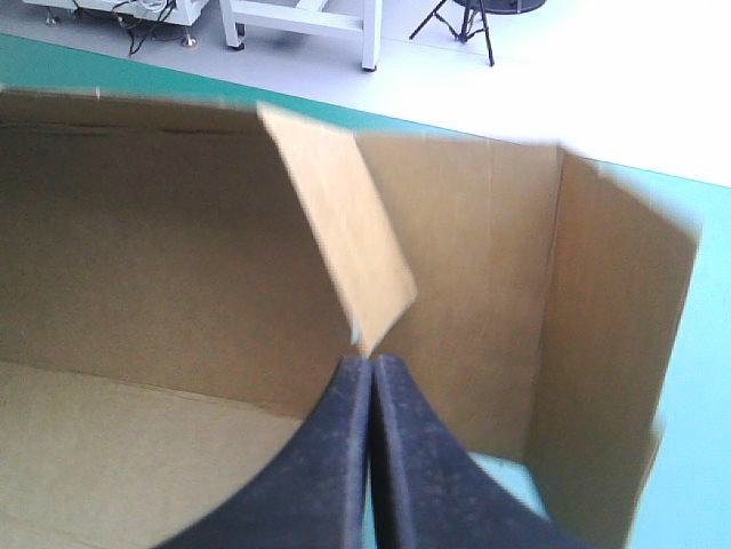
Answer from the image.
Prompt: Where along the depth axis is point (701, 485), counting from the camera?
Response: 0.4 meters

Prompt: Point (501, 39) — depth?
Response: 2.0 meters

Prompt: Next: depth of point (631, 85) minus depth of point (382, 375).
Response: 1.7 meters

Prompt: Report the depth value at point (195, 52).
Response: 1.9 meters

Prompt: Estimate the distance from the camera to point (677, 32).
Response: 2.1 meters

Prompt: How far is it from point (501, 39) over to point (195, 52)?
Response: 1.1 meters

Prompt: Estimate the distance that separates point (677, 32) and point (382, 375).
Response: 2.4 meters

Prompt: What's the distance to point (354, 366) from the camera position?
Response: 0.1 meters

